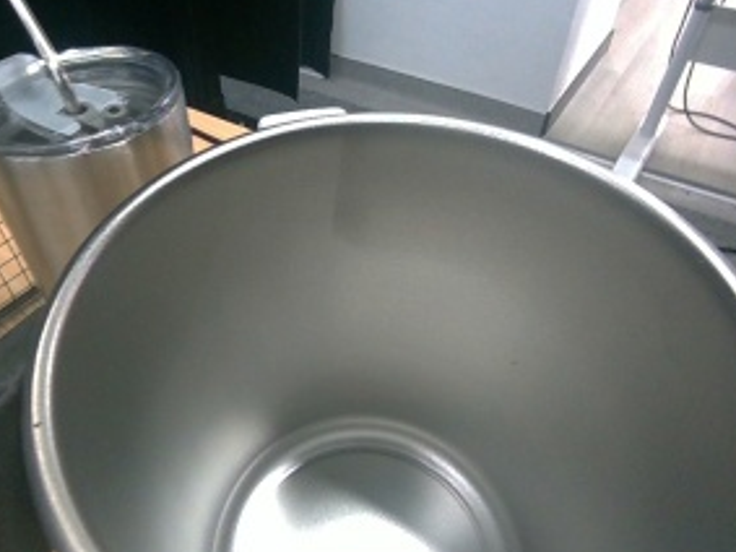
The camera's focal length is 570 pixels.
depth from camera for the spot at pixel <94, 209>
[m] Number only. 0.21
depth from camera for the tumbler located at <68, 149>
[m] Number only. 0.20
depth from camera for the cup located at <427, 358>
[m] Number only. 0.11
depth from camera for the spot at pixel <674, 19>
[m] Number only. 2.55
